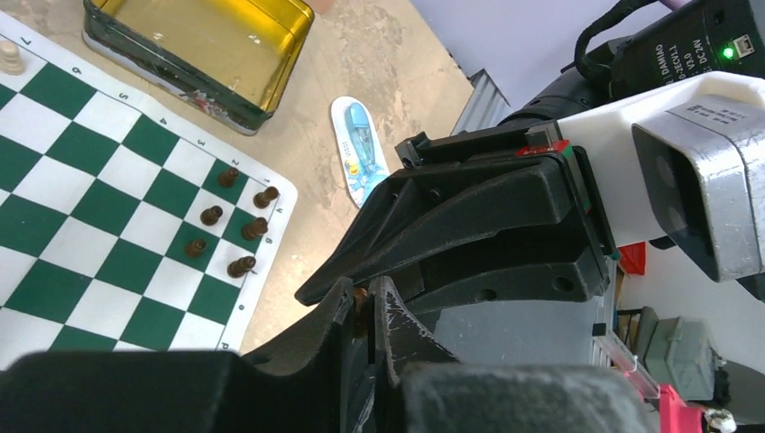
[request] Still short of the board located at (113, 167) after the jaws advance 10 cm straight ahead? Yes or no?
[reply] Yes.
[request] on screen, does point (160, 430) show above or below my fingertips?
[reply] Below.
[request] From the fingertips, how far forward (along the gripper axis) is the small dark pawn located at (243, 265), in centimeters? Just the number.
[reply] 12.4
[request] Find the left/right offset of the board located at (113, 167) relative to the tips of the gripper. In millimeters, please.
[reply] left 228
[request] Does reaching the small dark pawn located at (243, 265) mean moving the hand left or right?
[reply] left
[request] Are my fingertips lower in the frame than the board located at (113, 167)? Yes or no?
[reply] Yes.
